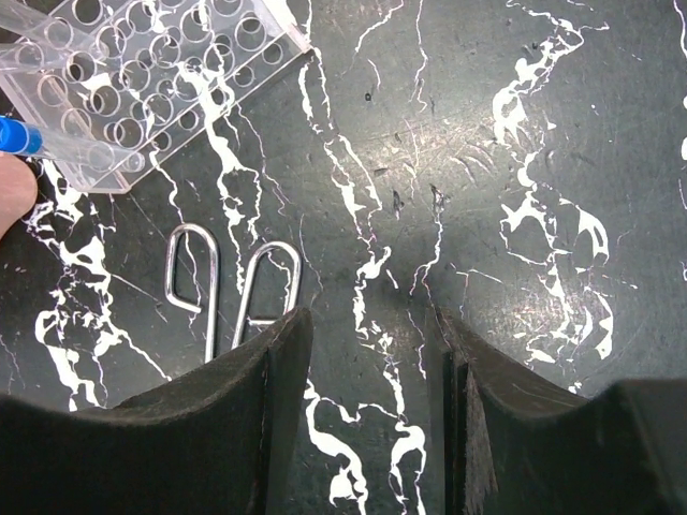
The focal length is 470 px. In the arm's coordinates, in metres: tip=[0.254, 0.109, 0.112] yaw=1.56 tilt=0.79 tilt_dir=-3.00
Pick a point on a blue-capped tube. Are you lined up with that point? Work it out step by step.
Blue-capped tube: pixel (11, 136)
Where the gripper would land if lowered straight down: (400, 275)
Offset right in the image ≈ -0.135 m
Offset up in the image ≈ 0.062 m
Image right, in the arm's axes = (cos(yaw), sin(yaw)) = (cos(1.56), sin(1.56)) = (0.011, 1.000)
Image up, in the arm's axes = (-sin(yaw), cos(yaw)) = (-1.000, 0.011)
Move = offset right × image right + offset up × image up = -0.135 × (0.011, 1.000) + 0.062 × (-1.000, 0.011) = (-0.063, -0.134) m
Target = tip + move = (0.254, 0.109) + (-0.063, -0.134) = (0.191, -0.025) m
Length of the move = √((-0.063)² + (-0.134)²) = 0.148 m
Lined up (within 0.02 m)? 0.148 ≥ 0.02, so no
